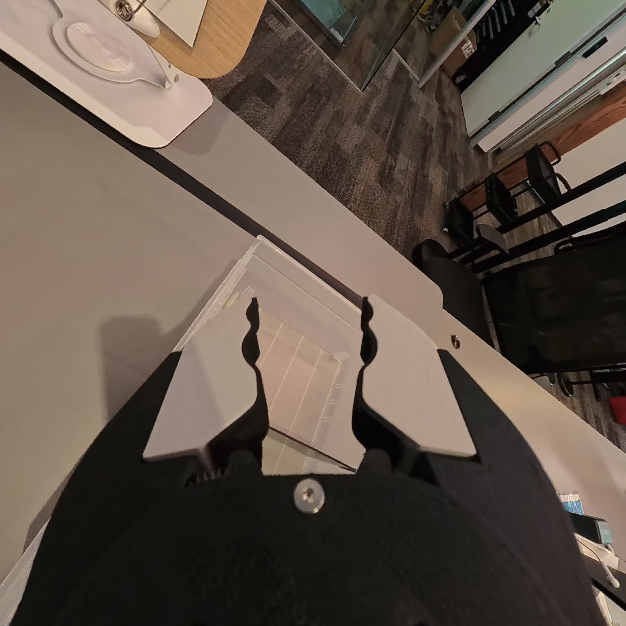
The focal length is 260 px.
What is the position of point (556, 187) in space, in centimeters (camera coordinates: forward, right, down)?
(171.4, 158.6, -81.6)

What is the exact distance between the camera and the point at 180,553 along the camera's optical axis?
0.043 m

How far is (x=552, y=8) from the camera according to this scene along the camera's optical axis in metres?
2.832

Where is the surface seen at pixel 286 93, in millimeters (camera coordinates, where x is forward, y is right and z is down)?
(1658, -166, -1386)

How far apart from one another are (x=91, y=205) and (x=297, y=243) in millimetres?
246

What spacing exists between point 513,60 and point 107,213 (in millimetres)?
4740

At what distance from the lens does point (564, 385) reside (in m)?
2.575

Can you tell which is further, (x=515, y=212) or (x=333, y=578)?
(x=515, y=212)

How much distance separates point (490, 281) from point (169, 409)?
1488mm

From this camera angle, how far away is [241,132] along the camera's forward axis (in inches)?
16.08

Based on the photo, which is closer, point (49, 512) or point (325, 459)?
point (49, 512)

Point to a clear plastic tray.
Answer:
(298, 355)

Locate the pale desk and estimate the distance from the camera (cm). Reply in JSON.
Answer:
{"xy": [101, 237], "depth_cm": 27.0}

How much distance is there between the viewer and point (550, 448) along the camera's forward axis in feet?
2.312

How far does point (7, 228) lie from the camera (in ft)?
0.766

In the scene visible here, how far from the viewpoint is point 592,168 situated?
3578mm

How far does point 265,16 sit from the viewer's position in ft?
5.853

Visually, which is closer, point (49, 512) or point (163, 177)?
point (49, 512)
